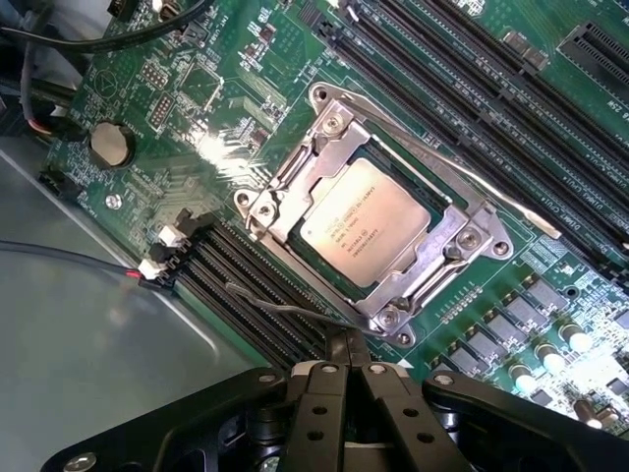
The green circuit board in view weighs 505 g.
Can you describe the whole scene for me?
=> A black mechanical gripper reaches in from the bottom towards a green computer board. A processor sits in a silvery metal frame near the middle, with rows of long black slots on either side. Some cables, a round battery and a grey metal surface are visible on the left.
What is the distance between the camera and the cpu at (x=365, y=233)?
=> 15.7 cm
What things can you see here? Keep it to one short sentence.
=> I can see a green circuit board with a processor in a metal bracket, black slots, a coin cell battery, some cables and a black gripper.
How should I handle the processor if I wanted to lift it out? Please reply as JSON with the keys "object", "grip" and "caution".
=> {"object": "processor", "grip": "open the retention frame first, then hold the chip lightly by its opposite edges and lift straight up", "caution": "avoid touching the contacts underneath or the socket pins, and guard against static"}
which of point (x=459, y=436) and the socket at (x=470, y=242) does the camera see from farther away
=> the socket at (x=470, y=242)
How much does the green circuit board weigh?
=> 505 g
